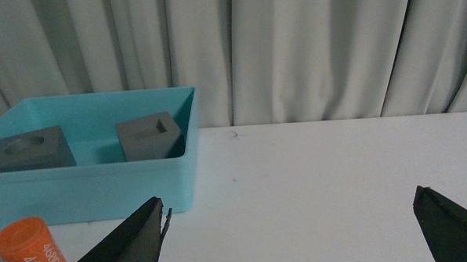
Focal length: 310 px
If you cut out the square-recess gray cube @ x=152, y=137 and the orange cylinder @ x=30, y=253 and pasted them in a row reversing their left-to-right order, which would be leftmost, the orange cylinder @ x=30, y=253 or the square-recess gray cube @ x=152, y=137?
a. the orange cylinder
b. the square-recess gray cube
b.
If the image is turned a quarter turn clockwise, does the square-recess gray cube @ x=152, y=137 end up lower or higher than the orange cylinder @ x=30, y=253?
a. lower
b. higher
a.
